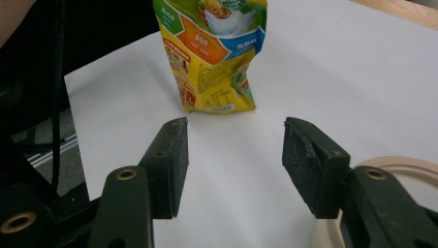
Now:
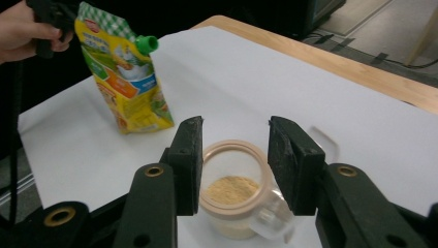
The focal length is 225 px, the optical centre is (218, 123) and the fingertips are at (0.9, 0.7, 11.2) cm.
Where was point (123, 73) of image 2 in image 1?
[211, 24]
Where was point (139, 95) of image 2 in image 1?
[226, 61]
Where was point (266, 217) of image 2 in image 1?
out of view
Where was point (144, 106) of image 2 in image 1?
[224, 79]
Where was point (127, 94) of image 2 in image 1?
[209, 58]
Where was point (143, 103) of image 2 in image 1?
[223, 74]
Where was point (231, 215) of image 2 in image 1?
out of view
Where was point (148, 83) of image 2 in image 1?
[246, 43]
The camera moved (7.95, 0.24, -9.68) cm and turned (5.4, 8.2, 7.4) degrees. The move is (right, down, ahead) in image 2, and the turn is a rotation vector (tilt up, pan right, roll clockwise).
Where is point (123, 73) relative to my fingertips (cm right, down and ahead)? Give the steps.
Same point in image 1: (211, 24)
Lens distortion: small
Without the rotation = (211, 24) rotated by (-5.4, -8.2, -7.4) degrees = (168, 51)
Parallax in x = 168 - 123 = 45 px
Pixels from centre = 168 - 218 = -50 px
Depth = (focal length * move right - pixels from centre * move ahead) / parallax = (225 * 7.95 - (-50) * (-9.68)) / 45 = (1788.75 - 484) / 45 = 1304.75 / 45 = 29.0 cm
Right of the camera = (x - centre x) * depth / focal length = (123 - 218) * 29.0 / 225 = -12.2 cm
Down from the camera = (y - centre y) * depth / focal length = (73 - 123) * 29.0 / 225 = -6.4 cm
From the fingertips = (right, down, depth) - fingertips = (-12.2, -6.4, 29.0) - (0.9, 0.7, 11.2) = (-13.1, -7.1, 17.8) cm
If I closed now, would that point be between the fingertips? no
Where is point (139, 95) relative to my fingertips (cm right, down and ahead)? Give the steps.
Same point in image 1: (226, 61)
Lens distortion: small
Without the rotation = (226, 61) rotated by (-5.4, -8.2, -7.4) degrees = (187, 84)
Parallax in x = 187 - 139 = 48 px
Pixels from centre = 187 - 218 = -31 px
Depth = (focal length * move right - pixels from centre * move ahead) / parallax = (225 * 7.95 - (-31) * (-9.68)) / 48 = (1788.75 - 300.08) / 48 = 1488.67 / 48 = 31.0 cm
Right of the camera = (x - centre x) * depth / focal length = (139 - 218) * 31.0 / 225 = -10.9 cm
Down from the camera = (y - centre y) * depth / focal length = (95 - 123) * 31.0 / 225 = -3.9 cm
From the fingertips = (right, down, depth) - fingertips = (-10.9, -3.9, 31.0) - (0.9, 0.7, 11.2) = (-11.8, -4.6, 19.8) cm
If I closed now, would that point be between the fingertips? no
